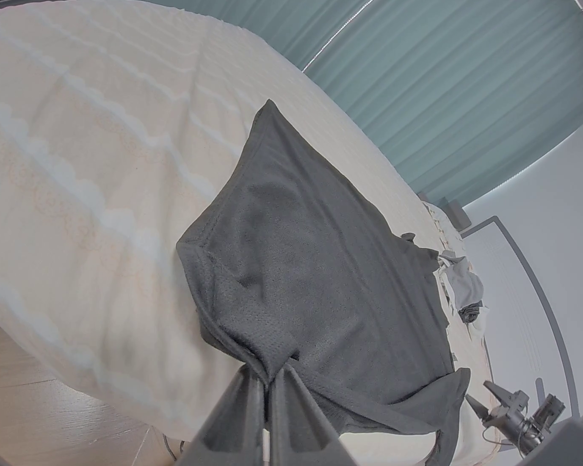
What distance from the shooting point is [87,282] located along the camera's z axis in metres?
0.082

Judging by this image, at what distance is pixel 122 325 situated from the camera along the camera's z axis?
0.086 m

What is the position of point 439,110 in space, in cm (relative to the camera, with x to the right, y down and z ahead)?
(108.7, -89.7, 135.3)

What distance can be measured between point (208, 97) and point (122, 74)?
10.9 cm

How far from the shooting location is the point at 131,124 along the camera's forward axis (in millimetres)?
145

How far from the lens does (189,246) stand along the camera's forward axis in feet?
0.416

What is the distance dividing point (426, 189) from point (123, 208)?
7.059ft

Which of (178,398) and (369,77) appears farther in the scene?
(369,77)

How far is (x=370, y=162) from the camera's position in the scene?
2.541 ft

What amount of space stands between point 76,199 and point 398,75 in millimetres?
1812

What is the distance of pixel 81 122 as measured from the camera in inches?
4.42

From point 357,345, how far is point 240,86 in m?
0.418

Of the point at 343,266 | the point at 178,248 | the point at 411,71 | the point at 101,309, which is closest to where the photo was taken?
the point at 101,309

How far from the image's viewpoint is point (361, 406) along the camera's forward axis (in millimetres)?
149

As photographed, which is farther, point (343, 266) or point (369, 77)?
point (369, 77)

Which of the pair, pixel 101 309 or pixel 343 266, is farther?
pixel 343 266

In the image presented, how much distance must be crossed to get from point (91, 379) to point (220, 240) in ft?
0.385

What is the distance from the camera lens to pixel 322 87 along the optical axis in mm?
1434

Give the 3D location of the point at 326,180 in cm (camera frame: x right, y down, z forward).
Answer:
(5.2, -7.8, 32.4)

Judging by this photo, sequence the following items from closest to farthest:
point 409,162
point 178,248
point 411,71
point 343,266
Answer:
point 178,248 < point 343,266 < point 411,71 < point 409,162

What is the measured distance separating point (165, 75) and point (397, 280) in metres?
0.431

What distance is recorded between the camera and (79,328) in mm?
73

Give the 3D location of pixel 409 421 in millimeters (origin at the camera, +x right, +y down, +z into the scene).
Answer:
(146, 213, 189)
